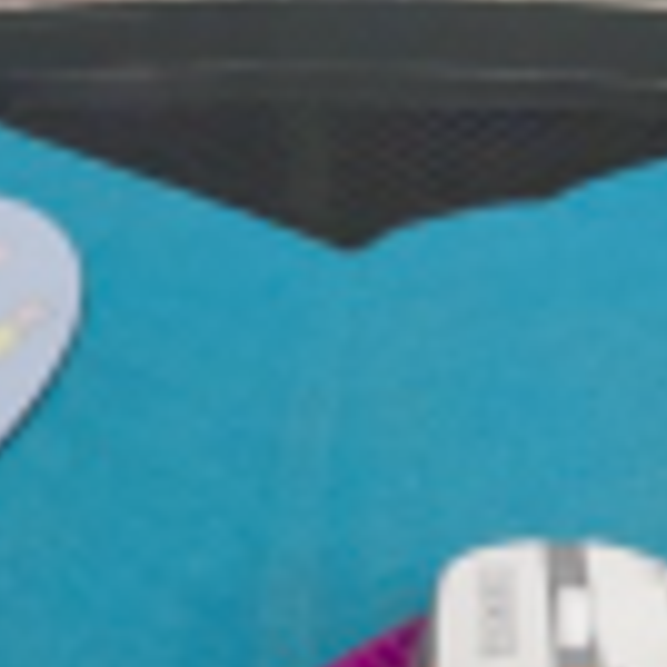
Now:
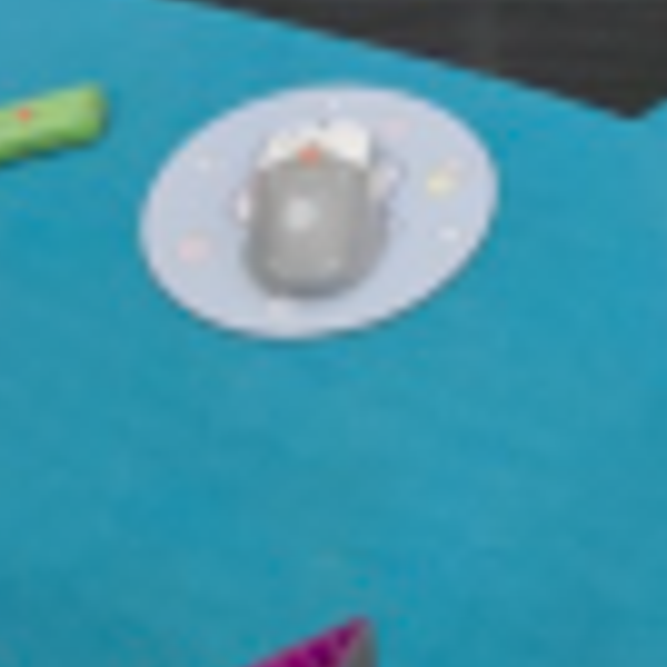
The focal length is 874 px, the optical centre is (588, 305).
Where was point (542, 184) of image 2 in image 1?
[141, 344]
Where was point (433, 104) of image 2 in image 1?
[56, 221]
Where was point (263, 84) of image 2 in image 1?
out of view
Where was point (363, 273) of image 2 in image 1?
out of view
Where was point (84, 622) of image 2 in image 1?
out of view
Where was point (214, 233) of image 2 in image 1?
out of view
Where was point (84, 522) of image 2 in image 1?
out of view
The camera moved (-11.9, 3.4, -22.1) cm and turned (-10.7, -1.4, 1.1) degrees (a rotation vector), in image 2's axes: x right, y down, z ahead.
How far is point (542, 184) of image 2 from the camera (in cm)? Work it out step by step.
Match in image 1: (141, 344)
Lens distortion: too large to triangulate
Depth by eye: about 49.2 cm
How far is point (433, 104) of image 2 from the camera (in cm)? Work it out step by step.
Match in image 1: (56, 221)
Lens distortion: too large to triangulate
Depth by eye: about 53.8 cm
